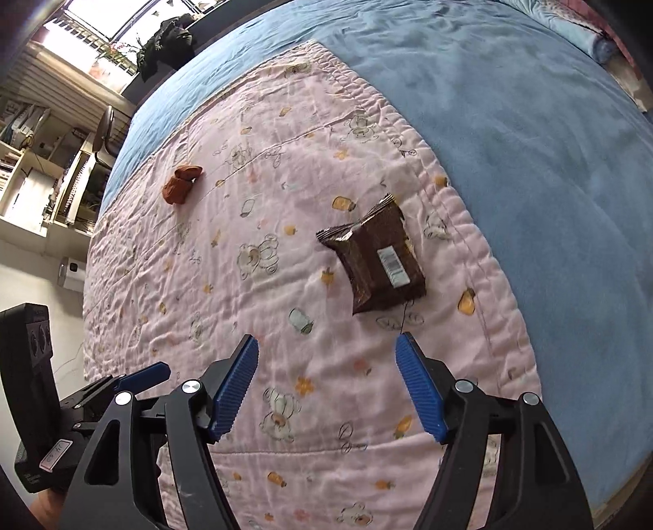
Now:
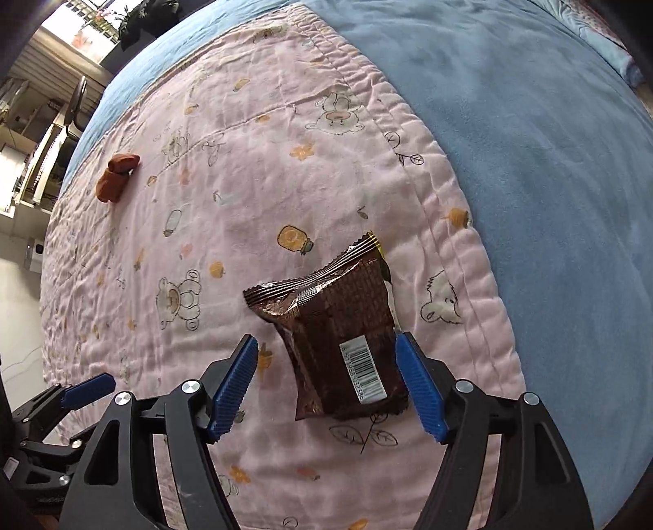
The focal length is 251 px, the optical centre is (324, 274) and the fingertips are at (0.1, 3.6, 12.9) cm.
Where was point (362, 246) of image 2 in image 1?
[384, 201]
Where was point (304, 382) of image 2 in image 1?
[357, 284]
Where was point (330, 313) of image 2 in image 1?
[370, 235]
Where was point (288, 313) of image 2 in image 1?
[346, 238]
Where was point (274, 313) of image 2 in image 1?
[337, 239]
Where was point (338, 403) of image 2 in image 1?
[381, 288]
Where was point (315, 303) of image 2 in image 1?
[361, 230]
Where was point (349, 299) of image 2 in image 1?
[381, 227]
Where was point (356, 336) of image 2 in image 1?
[387, 246]
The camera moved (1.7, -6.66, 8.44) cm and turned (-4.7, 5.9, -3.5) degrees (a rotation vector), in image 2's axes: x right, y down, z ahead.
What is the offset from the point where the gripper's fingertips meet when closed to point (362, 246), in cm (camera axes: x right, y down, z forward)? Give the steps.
In image 1: (384, 201)
Lens distortion: too large to triangulate
Estimated depth ≈ 13.0 cm
Right of the camera = (x - centre x) · depth / focal length = (362 - 324) · 13.0 / 251 = 2.0 cm
Down from the camera = (y - centre y) · depth / focal length = (246 - 274) · 13.0 / 251 = -1.5 cm
Offset = (right, down, depth) - fingertips = (2.0, -1.5, 13.0) - (0.1, 3.6, 12.9) = (1.9, -5.1, 0.1) cm
Between the fingers? no
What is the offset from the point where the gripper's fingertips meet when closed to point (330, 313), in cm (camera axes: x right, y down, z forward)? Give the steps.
In image 1: (370, 235)
Lens distortion: small
With the camera's turn undone = (370, 235) rotated by (4.7, -5.9, 3.5) degrees = (347, 216)
Shift in y = 216 - 313 = -97 px
Pixels from centre = 216 - 274 = -58 px
Depth = (focal length · move down - pixels from centre · move ahead) / shift = (251 · (-6.66) - (-58) · 8.44) / (-97) = (-1671.66 - (-489.52)) / (-97) = -1182.14 / (-97) = 12.2 cm
Right of the camera = (x - centre x) · depth / focal length = (330 - 324) · 12.2 / 251 = 0.3 cm
Down from the camera = (y - centre y) · depth / focal length = (313 - 274) · 12.2 / 251 = 1.9 cm
Offset = (right, down, depth) - fingertips = (0.3, 1.9, 12.2) - (0.1, 3.6, 12.9) = (0.2, -1.7, -0.7) cm
Between the fingers? no
